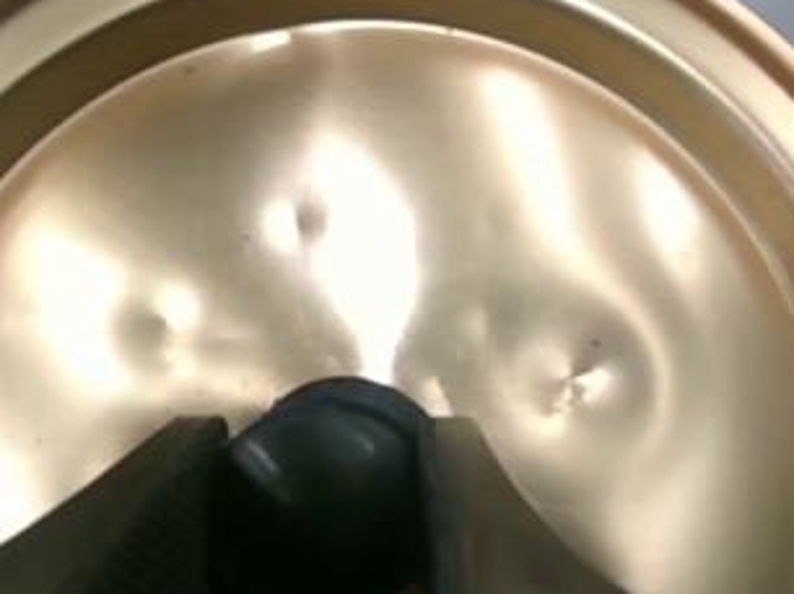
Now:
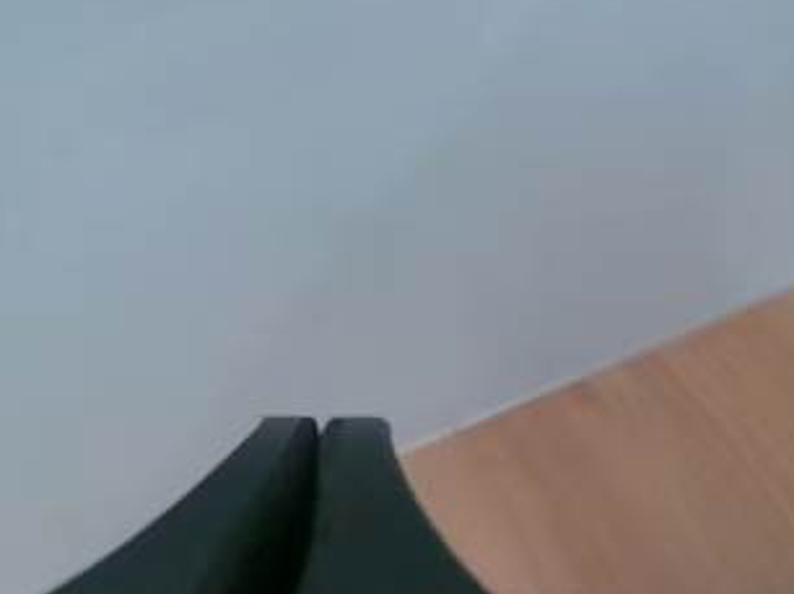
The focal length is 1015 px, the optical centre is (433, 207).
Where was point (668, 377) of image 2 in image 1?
out of view
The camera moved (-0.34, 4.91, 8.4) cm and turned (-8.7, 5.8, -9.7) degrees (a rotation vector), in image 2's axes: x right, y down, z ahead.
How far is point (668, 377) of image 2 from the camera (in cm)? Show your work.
In image 1: out of view, so can't triangulate
Estimated depth ≈ 56.0 cm
